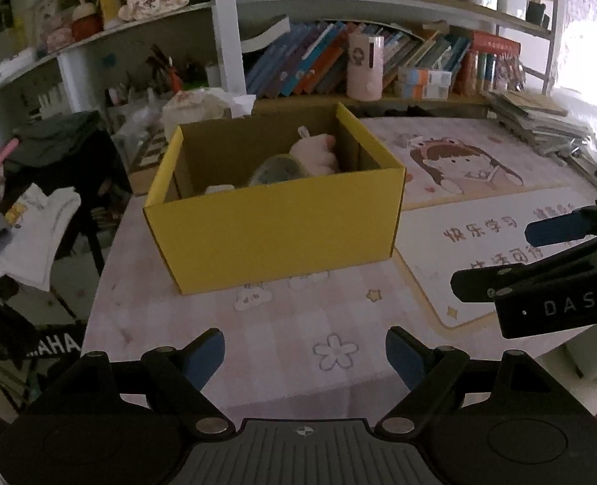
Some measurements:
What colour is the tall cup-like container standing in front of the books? Light pink
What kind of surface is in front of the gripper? It is a table or desk with a pale pink checked covering decorated with cartoon drawings and Chinese writing.
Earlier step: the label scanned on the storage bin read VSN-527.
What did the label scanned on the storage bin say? The label scanned on the storage bin read VSN-527.
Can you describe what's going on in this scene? A black gripper faces a desk with a pink cartoon-patterned covering, where an open yellow box holds a pink plush toy and other items. Behind it are shelves with a row of books, and a stack of papers or books sits to the right. The left side is cluttered with bags, cloth and assorted things, and part of another black robotic gripper or arm reaches in from the right.
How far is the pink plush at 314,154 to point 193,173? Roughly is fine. Approximately 7 inches
